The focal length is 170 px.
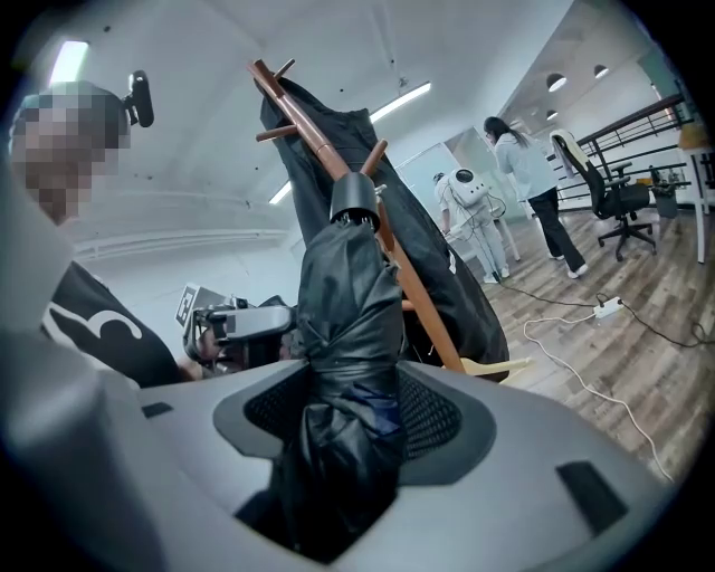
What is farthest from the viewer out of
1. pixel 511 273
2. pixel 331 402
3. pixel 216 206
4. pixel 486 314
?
pixel 216 206

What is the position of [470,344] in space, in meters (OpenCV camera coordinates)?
(0.222, 0.122, 0.283)

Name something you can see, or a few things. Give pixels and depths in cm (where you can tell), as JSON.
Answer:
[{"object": "handle", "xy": [355, 200], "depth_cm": 12.2}, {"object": "rack pole", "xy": [305, 123]}]

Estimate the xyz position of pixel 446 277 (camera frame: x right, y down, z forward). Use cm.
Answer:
(14.5, -0.8, 25.6)

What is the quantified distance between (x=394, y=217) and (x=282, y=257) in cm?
446.1

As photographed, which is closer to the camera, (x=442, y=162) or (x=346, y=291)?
(x=346, y=291)

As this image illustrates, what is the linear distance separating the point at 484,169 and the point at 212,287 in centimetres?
585.1

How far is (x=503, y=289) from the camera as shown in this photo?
62.73 inches

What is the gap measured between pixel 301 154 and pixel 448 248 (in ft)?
1.051

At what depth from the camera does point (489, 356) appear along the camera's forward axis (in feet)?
0.982

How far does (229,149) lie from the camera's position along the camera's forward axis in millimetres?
1966

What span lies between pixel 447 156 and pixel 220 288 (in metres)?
5.257

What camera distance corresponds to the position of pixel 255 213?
11.273 ft

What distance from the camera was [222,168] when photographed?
7.249ft

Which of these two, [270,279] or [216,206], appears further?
[270,279]

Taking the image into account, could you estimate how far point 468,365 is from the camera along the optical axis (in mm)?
306

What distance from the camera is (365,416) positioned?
9.1 centimetres

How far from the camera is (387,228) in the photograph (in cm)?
20.6
